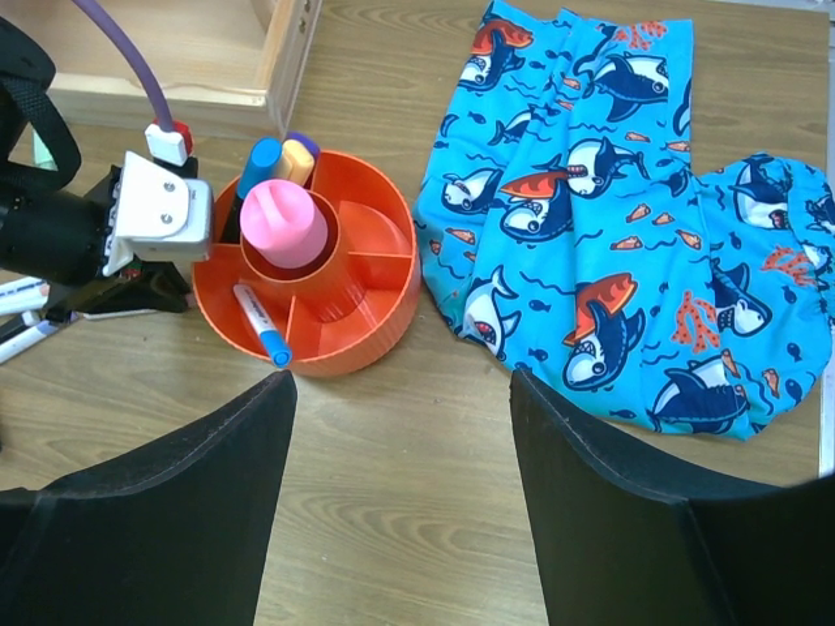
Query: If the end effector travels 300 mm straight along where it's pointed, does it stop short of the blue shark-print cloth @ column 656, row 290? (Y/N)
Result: N.
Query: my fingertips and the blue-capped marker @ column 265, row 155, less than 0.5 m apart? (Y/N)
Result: Y.
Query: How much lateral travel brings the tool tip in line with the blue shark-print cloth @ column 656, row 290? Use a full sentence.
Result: Compared with the fingertips, the blue shark-print cloth @ column 656, row 290 sits off to the side by 17.3 cm to the right.
